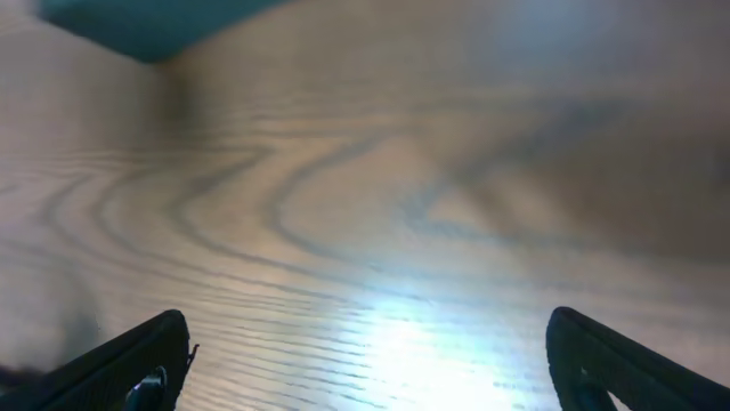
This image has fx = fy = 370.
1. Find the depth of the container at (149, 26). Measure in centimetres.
25.8 cm
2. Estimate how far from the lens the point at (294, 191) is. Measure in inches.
9.2 in
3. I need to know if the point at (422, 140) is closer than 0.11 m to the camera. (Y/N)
N
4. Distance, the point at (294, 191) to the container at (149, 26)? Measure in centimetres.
15.9 cm
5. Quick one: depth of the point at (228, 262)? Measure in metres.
0.256 m
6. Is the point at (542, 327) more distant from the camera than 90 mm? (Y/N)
Y
